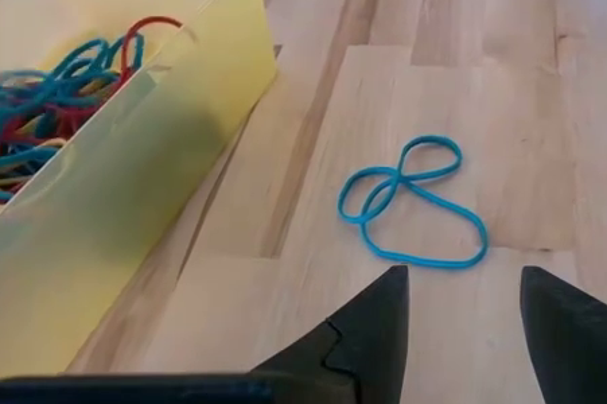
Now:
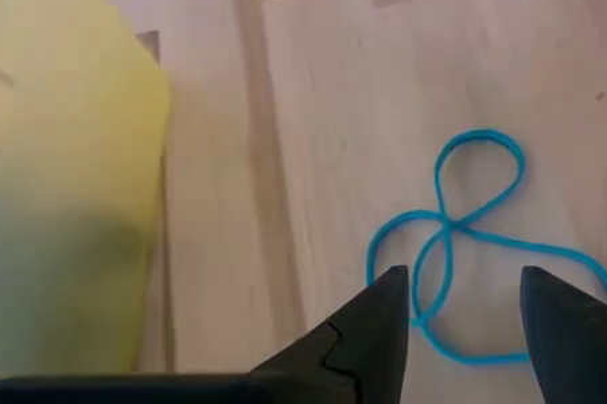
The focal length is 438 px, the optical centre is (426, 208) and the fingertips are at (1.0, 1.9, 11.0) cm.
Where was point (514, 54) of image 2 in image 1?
[482, 106]
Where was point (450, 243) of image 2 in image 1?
[396, 187]
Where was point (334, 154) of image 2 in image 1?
[353, 127]
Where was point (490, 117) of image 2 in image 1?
[453, 132]
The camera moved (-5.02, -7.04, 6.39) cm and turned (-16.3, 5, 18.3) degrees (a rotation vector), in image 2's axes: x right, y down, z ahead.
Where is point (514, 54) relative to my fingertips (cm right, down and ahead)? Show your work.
In image 1: (482, 106)
Lens distortion: small
Corrected for the turn = (482, 106) rotated by (16.3, -5, -18.3) degrees = (388, -44)
Shift in x = 388 - 514 = -126 px
Pixels from centre = 388 - 426 = -38 px
Depth = (focal length · move right - pixels from centre · move ahead) / shift = (438 · (-5.02) - (-38) · 6.39) / (-126) = (-2198.76 - (-242.82)) / (-126) = -1955.94 / (-126) = 15.5 cm
Right of the camera = (x - centre x) · depth / focal length = (514 - 426) · 15.5 / 438 = 3.1 cm
Down from the camera = (y - centre y) · depth / focal length = (54 - 208) · 15.5 / 438 = -5.4 cm
Offset = (right, down, depth) - fingertips = (3.1, -5.4, 15.5) - (1.0, 1.9, 11.0) = (2.1, -7.3, 4.5) cm
Between the fingers? no
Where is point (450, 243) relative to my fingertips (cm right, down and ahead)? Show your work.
In image 1: (396, 187)
Lens distortion: small
Corrected for the turn = (396, 187) rotated by (16.3, -5, -18.3) degrees = (329, 76)
Shift in y = 76 - 243 = -167 px
Pixels from centre = 76 - 208 = -132 px
Depth = (focal length · move down - pixels from centre · move ahead) / shift = (438 · (-7.04) - (-132) · 6.39) / (-167) = (-3083.52 - (-843.48)) / (-167) = -2240.04 / (-167) = 13.4 cm
Right of the camera = (x - centre x) · depth / focal length = (450 - 426) · 13.4 / 438 = 0.7 cm
Down from the camera = (y - centre y) · depth / focal length = (243 - 208) · 13.4 / 438 = 1.1 cm
Offset = (right, down, depth) - fingertips = (0.7, 1.1, 13.4) - (1.0, 1.9, 11.0) = (-0.3, -0.8, 2.4) cm
Between the fingers? no
